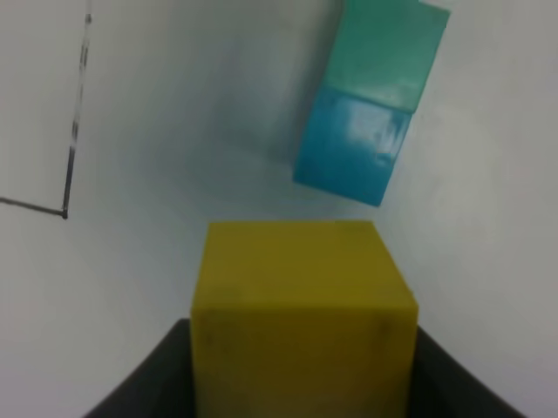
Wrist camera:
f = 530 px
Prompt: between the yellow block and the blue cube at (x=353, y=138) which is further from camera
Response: The blue cube.

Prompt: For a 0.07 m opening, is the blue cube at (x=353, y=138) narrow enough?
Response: Yes.

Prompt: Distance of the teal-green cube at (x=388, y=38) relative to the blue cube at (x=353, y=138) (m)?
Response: Around 0.043 m.

